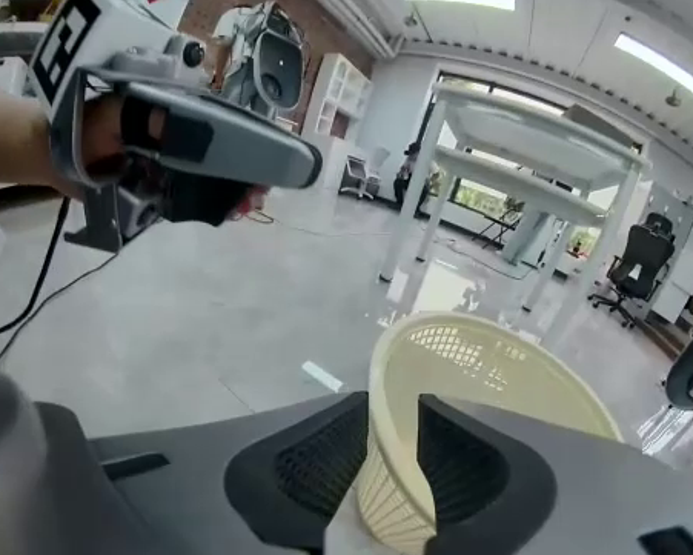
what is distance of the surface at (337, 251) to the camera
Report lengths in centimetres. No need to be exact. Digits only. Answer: 116
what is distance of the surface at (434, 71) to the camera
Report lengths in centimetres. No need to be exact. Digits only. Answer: 296
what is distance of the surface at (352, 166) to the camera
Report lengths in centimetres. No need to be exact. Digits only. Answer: 334
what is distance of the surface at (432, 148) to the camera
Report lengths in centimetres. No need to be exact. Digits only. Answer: 75
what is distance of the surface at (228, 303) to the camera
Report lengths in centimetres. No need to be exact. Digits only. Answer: 60
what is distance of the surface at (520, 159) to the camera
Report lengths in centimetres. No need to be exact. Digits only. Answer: 92
